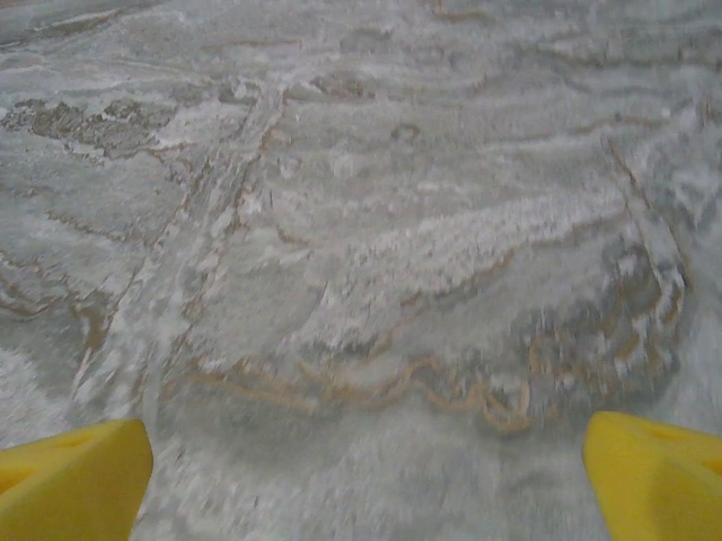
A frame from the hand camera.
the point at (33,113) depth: 0.278 m
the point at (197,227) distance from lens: 0.222 m
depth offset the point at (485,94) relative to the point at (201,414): 0.050 m
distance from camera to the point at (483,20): 0.254 m
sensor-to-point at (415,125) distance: 0.229 m
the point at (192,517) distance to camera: 0.165 m
